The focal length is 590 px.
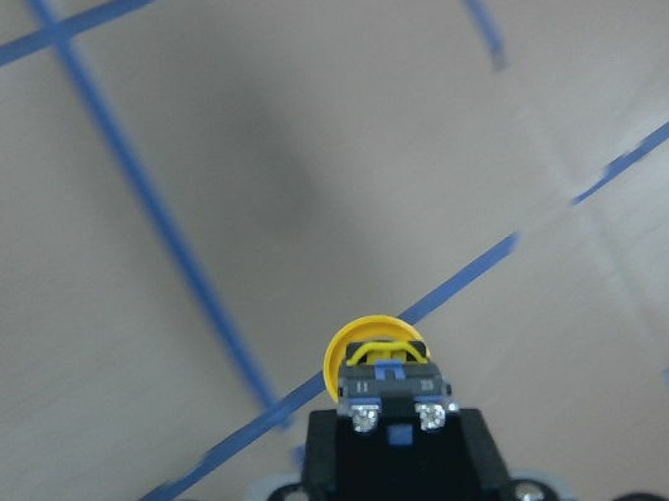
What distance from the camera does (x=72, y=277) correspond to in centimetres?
30.8

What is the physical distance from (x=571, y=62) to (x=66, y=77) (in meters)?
0.321

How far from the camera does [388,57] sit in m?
0.364

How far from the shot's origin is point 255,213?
33.6 centimetres

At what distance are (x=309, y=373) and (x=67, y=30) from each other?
22.7 centimetres

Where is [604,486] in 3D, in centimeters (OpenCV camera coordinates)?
(17.5, 15.4, 38.0)

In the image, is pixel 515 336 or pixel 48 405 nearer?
pixel 48 405

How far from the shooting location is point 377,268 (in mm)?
352

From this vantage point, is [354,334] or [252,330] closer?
[354,334]

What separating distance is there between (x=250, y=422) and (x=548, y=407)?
0.621 ft

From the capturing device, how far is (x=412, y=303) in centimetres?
35.6

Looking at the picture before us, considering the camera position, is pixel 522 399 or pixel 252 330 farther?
pixel 522 399

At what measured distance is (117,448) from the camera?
307mm

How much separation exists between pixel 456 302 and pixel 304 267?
0.099 m

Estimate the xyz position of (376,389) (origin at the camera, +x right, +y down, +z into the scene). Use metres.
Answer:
(0.010, 0.035, 0.149)

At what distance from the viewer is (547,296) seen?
381 mm

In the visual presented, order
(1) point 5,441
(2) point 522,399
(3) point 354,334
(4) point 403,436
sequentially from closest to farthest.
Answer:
(4) point 403,436 → (3) point 354,334 → (1) point 5,441 → (2) point 522,399

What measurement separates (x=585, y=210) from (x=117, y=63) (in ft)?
1.005

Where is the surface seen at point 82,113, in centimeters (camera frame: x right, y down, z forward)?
(-13.3, -7.2, 31.4)

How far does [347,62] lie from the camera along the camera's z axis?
14.02 inches

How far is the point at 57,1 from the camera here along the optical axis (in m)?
0.314

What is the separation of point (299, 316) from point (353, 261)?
0.150 ft

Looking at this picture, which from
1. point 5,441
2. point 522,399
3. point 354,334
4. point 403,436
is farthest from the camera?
point 522,399
